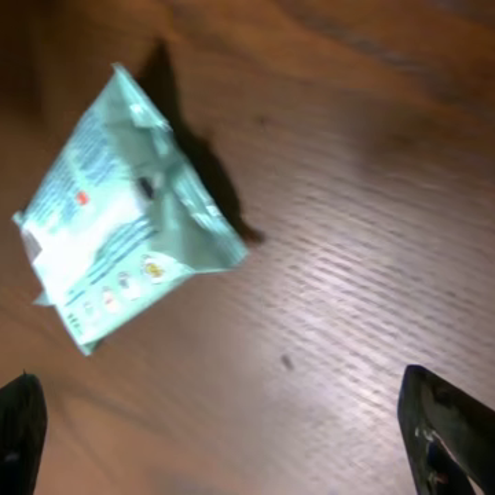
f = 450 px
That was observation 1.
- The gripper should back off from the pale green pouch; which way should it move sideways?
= right
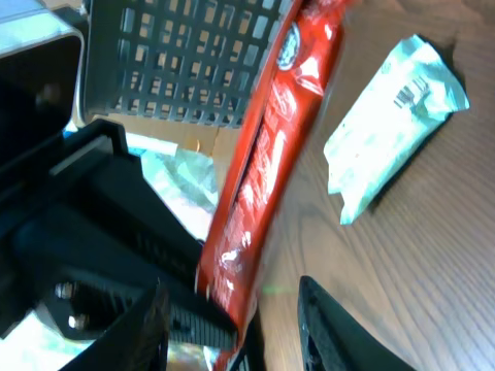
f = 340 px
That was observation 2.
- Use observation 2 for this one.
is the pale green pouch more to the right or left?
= right
